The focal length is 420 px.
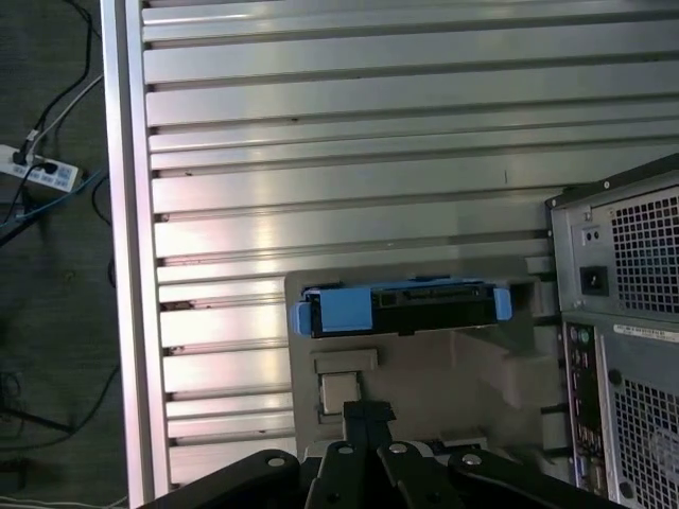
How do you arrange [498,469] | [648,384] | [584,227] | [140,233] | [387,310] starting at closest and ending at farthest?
[498,469], [387,310], [648,384], [584,227], [140,233]

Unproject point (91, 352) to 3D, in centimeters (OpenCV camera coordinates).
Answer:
(-69.7, 26.5, 118.5)

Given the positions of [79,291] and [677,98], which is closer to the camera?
[677,98]

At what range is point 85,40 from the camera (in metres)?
1.235

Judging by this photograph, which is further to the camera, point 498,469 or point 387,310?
point 387,310

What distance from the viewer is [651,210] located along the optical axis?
0.276 m

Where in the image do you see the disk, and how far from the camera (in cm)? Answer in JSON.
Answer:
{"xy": [408, 310], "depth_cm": 22.2}

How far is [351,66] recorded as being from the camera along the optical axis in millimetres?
386

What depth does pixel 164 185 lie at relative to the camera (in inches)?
14.91

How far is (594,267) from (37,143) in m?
1.416

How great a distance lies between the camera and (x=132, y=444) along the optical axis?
36.7 centimetres

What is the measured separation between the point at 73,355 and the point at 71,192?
466 millimetres

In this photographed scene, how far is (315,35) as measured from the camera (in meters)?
0.388

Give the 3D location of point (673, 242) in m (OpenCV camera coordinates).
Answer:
(0.211, -0.011, 0.261)

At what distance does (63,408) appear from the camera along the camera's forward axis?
1.176 metres

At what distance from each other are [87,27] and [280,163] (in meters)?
1.255

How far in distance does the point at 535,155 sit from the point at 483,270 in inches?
4.67

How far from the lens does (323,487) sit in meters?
0.093
